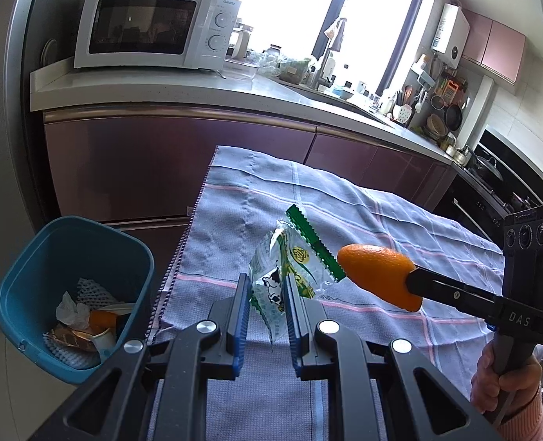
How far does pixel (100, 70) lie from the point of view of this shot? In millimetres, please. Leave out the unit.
421
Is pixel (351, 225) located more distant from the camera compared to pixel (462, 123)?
no
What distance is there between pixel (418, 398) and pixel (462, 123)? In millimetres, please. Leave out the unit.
2474
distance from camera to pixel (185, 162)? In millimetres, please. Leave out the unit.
548
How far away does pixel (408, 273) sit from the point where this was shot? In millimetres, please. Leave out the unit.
145
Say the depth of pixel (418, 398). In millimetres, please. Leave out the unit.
41
